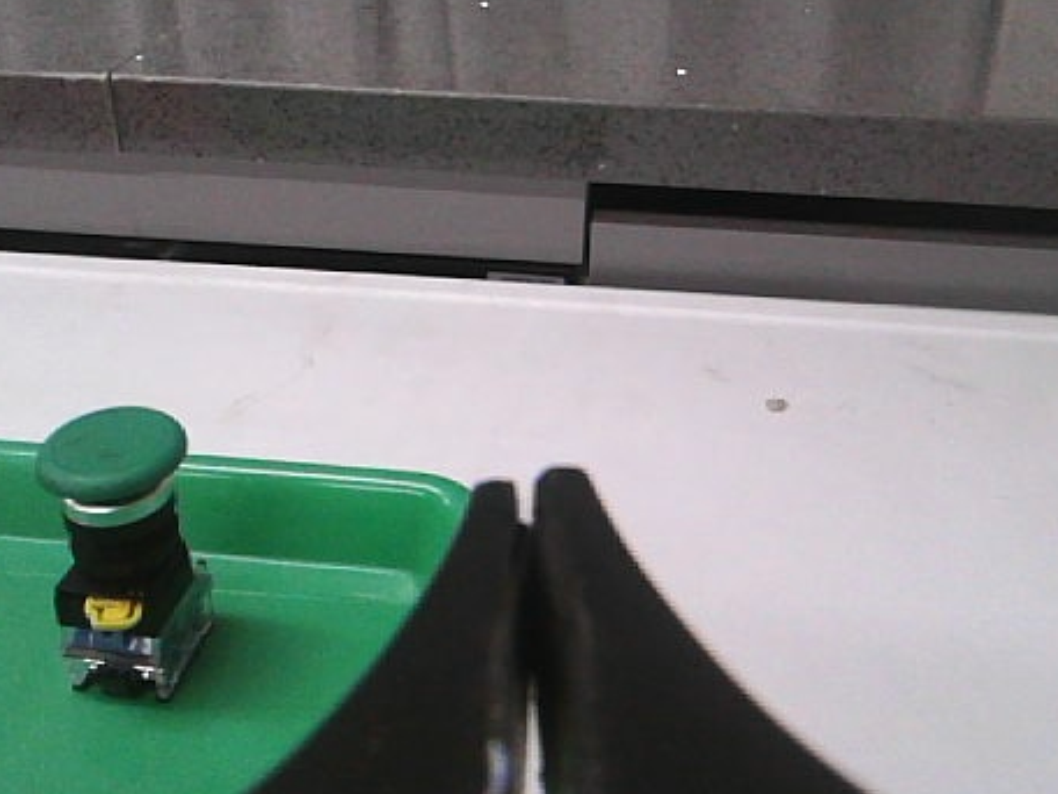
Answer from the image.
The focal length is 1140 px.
(1) Could you tell me the width of the green button?
Solution: 37 mm
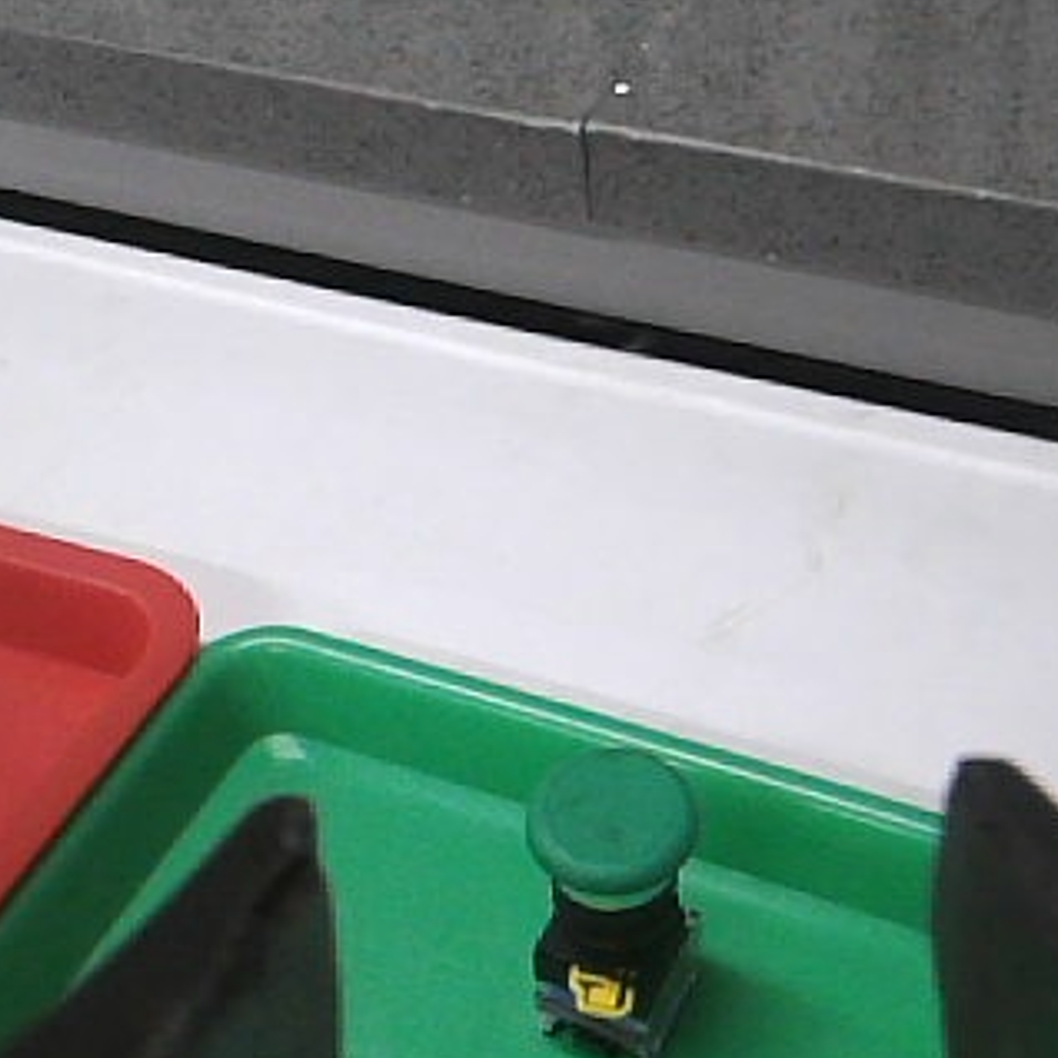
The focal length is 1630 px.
(2) Could you tell me the width of the green cap?
Solution: 36 mm
